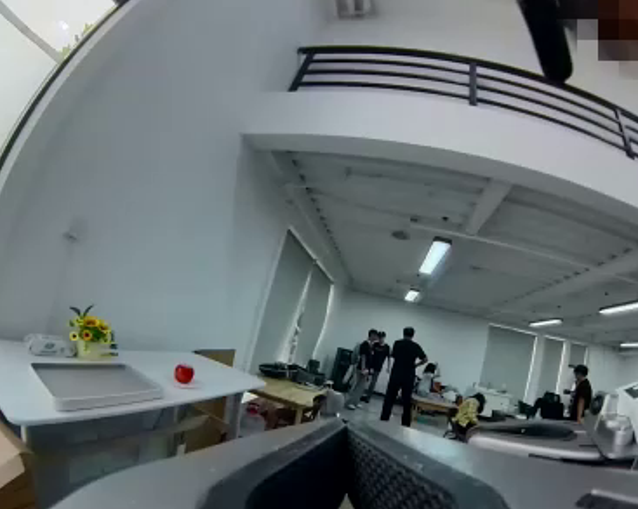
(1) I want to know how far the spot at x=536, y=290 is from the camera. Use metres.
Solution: 3.613 m
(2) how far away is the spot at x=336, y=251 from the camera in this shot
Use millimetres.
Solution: 4828 mm
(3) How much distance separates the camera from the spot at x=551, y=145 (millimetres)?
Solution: 1375 mm
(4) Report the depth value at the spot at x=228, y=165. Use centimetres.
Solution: 192.5 cm
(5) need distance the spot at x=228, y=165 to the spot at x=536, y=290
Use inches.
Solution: 190.7 in
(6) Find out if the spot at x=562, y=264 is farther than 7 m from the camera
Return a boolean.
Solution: false
